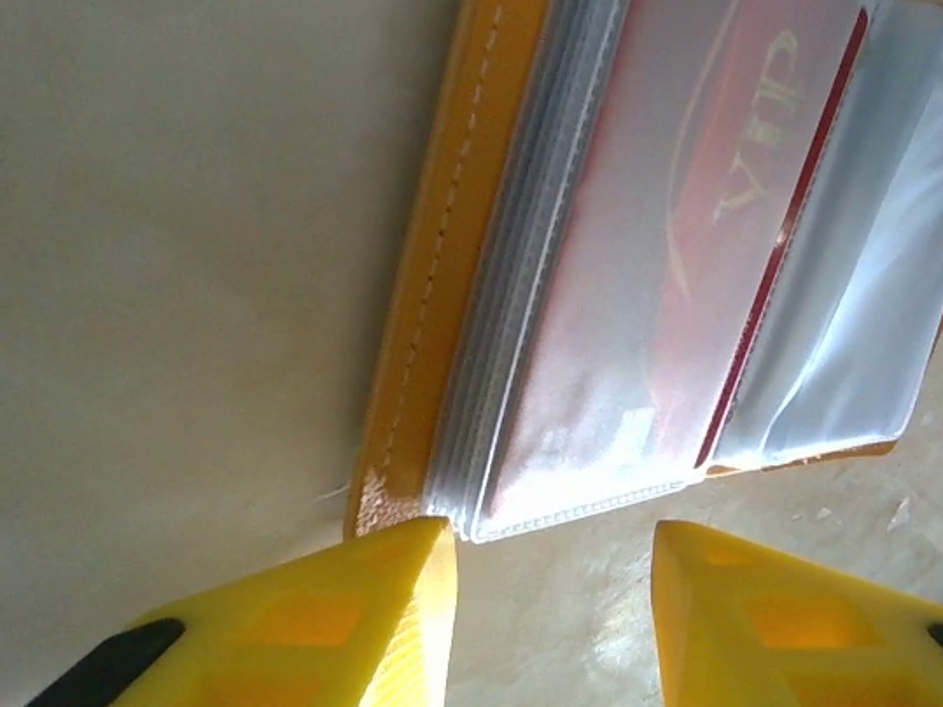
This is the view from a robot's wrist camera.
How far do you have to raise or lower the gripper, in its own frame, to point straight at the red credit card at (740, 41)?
0.063 metres up.

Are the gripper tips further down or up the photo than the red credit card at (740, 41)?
Down.

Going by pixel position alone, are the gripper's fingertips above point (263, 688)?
Yes.

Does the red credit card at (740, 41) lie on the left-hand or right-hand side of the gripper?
Right.

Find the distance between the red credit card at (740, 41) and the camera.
0.094 metres.

